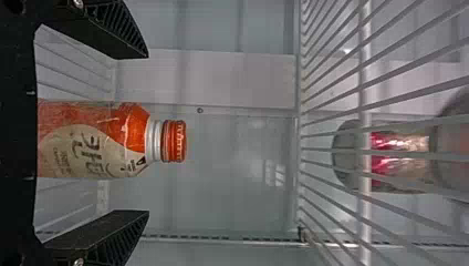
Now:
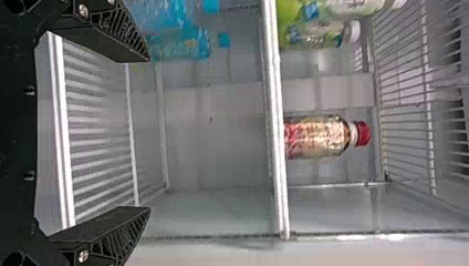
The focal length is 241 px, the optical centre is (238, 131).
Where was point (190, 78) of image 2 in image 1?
[171, 35]
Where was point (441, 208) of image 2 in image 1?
out of view
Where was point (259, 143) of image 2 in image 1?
[278, 161]
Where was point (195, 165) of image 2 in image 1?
[159, 190]
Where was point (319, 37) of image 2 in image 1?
out of view
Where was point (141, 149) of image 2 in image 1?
hidden
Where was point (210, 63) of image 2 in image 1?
[209, 16]
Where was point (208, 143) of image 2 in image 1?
[188, 152]
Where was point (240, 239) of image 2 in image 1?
out of view
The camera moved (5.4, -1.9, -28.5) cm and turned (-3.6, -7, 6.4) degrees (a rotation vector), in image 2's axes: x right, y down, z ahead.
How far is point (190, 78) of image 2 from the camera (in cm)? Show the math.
Match in image 1: (171, 35)
Lens distortion: small
With the camera's turn undone = (171, 35) rotated by (3.6, 7, -6.4) degrees = (189, 27)
Parallax in y = 27 − 78 = -51 px
Pixels from centre = 27 − 131 = -104 px
Depth = (focal length × move down − pixels from centre × move ahead) ÷ parallax = (241 × (-1.9) − (-104) × (-28.5)) ÷ (-51) = (-457.9 − 2964) ÷ (-51) = -3421.9 ÷ (-51) = 67.1 cm
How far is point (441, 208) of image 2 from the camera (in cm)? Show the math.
Match in image 1: out of view, so can't triangulate
Depth by eye ≈ 40.4 cm
